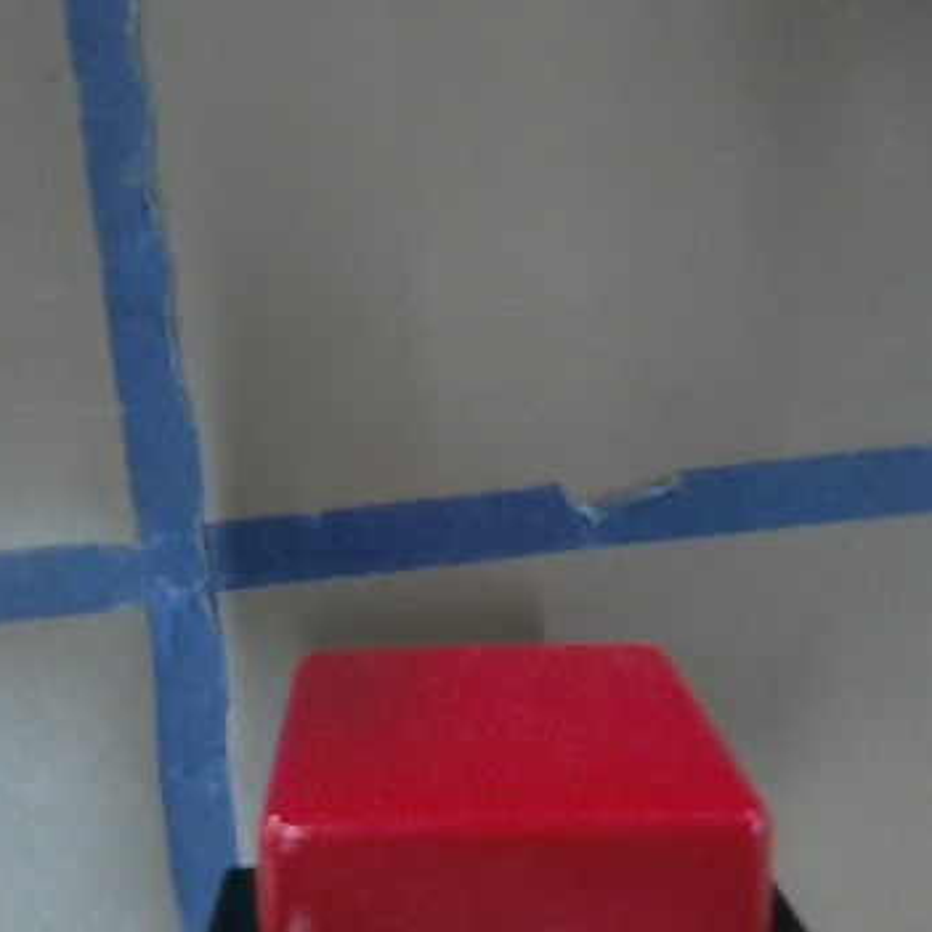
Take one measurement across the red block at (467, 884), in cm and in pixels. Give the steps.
True size ≈ 4.9 cm
Edges: (258, 884), (768, 884)
Size in pixels = 768 - 258 = 510 px
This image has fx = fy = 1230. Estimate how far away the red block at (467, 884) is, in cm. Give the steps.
Distance = focal length * true size / size in pixels = 1230 * 4.9 / 510 = 11.8 cm
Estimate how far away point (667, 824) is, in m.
0.116
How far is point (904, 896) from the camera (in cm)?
18.8
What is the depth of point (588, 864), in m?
0.116
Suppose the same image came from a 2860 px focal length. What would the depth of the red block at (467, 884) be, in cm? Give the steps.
Distance = focal length * true size / size in pixels = 2860 * 4.9 / 510 = 27.5 cm
